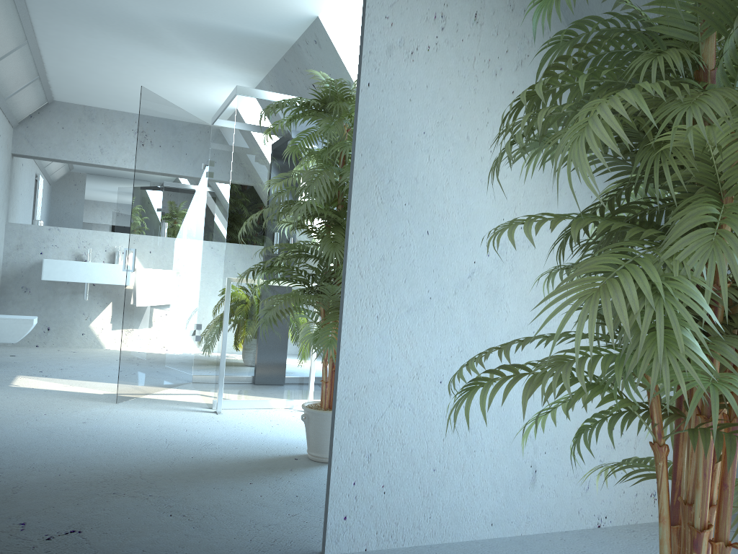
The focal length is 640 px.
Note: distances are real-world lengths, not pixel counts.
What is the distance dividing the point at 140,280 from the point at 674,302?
57.0 inches

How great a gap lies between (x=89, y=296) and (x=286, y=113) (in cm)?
81

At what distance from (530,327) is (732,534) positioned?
3.98ft

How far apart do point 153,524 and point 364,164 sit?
128 centimetres

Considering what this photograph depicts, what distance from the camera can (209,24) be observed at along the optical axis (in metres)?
1.91

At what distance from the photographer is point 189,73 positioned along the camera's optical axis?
6.22 ft

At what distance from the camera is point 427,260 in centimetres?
220

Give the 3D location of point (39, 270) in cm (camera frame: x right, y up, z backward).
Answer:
(-90, 2, -175)

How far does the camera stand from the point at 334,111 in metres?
2.07

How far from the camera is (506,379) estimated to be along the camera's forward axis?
48.7 inches

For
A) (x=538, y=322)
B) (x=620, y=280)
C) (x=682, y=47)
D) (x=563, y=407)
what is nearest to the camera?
(x=620, y=280)

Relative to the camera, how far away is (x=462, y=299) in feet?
7.39

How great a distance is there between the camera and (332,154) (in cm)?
207

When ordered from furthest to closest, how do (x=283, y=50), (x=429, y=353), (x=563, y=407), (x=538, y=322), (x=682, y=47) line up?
(x=538, y=322), (x=429, y=353), (x=283, y=50), (x=563, y=407), (x=682, y=47)

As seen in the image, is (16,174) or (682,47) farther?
(16,174)

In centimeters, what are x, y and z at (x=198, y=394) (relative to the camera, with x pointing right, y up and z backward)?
(-51, -35, -192)

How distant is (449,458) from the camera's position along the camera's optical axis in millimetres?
2246

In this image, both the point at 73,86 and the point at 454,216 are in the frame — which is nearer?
the point at 73,86

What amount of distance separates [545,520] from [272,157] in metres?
1.67

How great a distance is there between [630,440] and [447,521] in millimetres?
860

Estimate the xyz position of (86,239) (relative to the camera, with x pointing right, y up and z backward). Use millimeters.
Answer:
(-795, 106, -1796)

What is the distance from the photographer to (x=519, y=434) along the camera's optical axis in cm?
236

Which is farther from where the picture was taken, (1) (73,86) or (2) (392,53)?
(2) (392,53)
